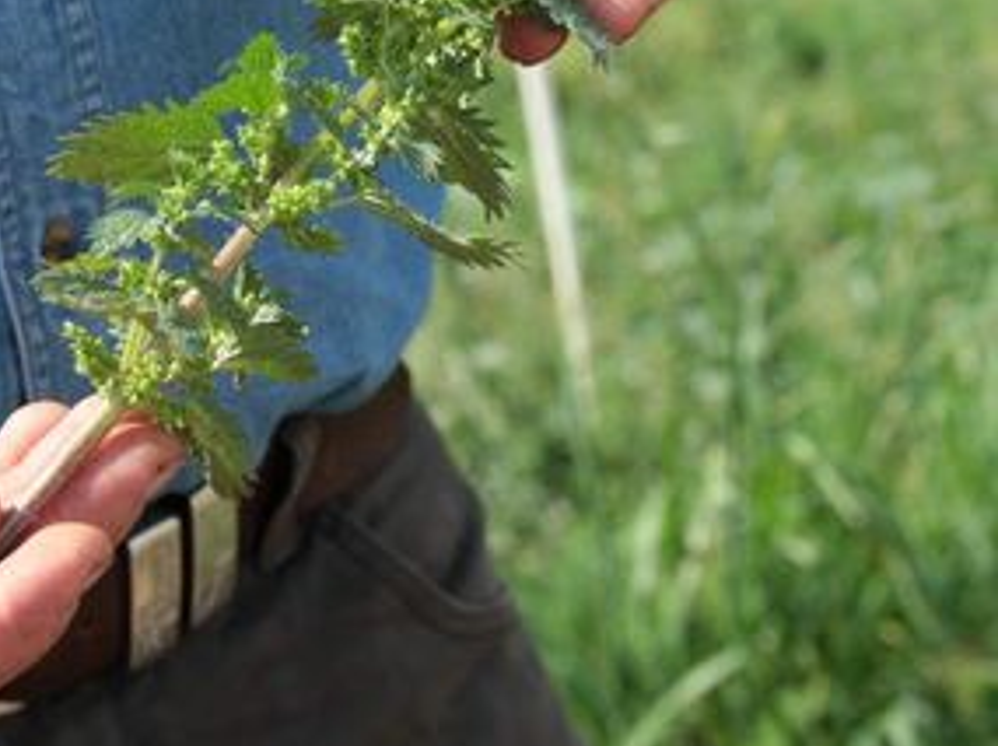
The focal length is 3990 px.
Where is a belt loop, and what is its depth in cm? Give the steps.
Position in the image: (288, 492)
Edges: (267, 569), (306, 415)
Apparent size = √((306 − 267)² + (569 − 415)²) = 159 px
Real size ≈ 4.6 cm
Distance from the camera = focal length × real size ÷ apparent size = 3990 × 4.6 ÷ 159 = 115.4 cm
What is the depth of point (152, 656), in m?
1.14
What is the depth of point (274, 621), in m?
1.17
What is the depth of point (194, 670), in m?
1.15
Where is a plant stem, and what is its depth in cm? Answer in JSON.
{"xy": [113, 404], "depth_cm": 94.8}
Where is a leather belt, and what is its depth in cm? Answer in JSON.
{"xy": [208, 548], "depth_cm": 112.6}
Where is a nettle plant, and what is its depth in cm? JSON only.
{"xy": [365, 117], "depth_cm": 97.6}
